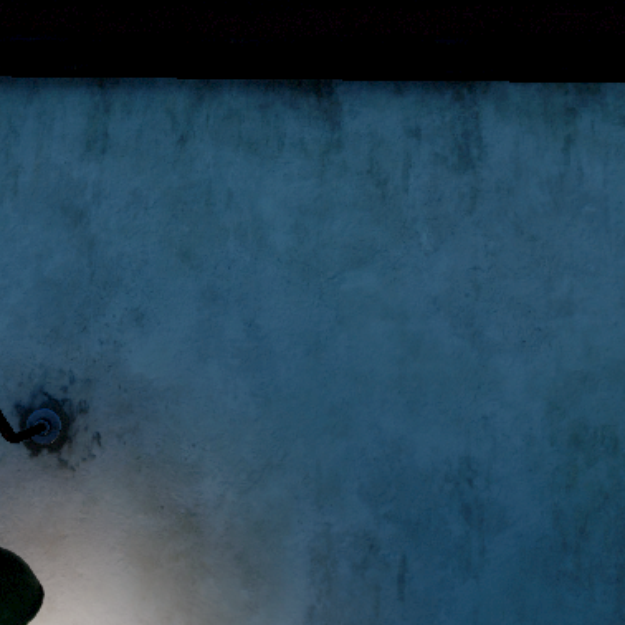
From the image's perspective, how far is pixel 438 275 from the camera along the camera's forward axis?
5.76ft

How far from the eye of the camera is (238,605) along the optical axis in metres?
1.70

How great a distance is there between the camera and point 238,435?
5.60 ft

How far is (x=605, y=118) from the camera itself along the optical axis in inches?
70.9

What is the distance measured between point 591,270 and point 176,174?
1.36 metres

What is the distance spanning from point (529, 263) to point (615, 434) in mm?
560

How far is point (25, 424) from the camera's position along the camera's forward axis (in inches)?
65.4

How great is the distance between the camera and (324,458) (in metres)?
1.72

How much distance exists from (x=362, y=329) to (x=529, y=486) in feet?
2.20

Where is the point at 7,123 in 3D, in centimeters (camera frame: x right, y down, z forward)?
(-107, -66, 167)

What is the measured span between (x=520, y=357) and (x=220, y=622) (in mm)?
1225

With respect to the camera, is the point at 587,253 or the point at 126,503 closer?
the point at 126,503

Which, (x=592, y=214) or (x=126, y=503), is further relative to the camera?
(x=592, y=214)

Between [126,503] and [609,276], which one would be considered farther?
[609,276]

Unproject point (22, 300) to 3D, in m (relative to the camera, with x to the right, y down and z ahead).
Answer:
(-0.98, -0.04, 1.67)

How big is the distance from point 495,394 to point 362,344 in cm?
42

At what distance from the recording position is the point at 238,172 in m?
1.72

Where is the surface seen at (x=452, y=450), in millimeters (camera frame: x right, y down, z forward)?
(413, 410, 1750)

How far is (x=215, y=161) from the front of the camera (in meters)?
1.72

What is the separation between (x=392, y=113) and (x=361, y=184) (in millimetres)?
264

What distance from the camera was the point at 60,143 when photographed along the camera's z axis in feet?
5.52
